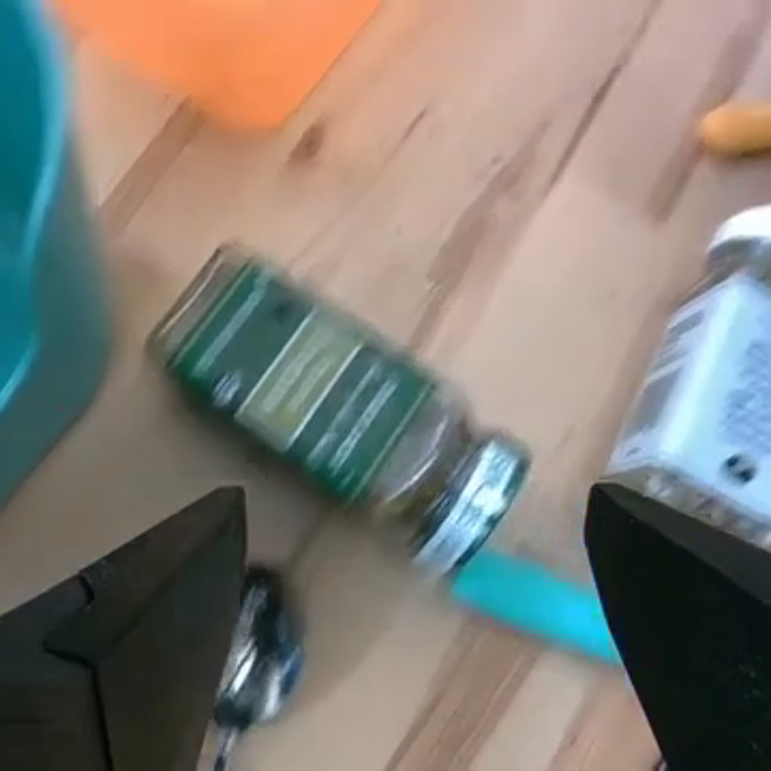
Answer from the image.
I need to center on the green-labelled spice jar at (333, 407). Shift left or right?
Answer:
Aligning the TCP with the green-labelled spice jar at (333, 407) requires a shift to the left.
How far is the green-labelled spice jar at (333, 407) beyond where the jaws currently end, along the gripper axis in centimetres? Roughly is fine.
Answer:
Measured along the approach axis, the fingertips are short of the green-labelled spice jar at (333, 407) by 8 cm.
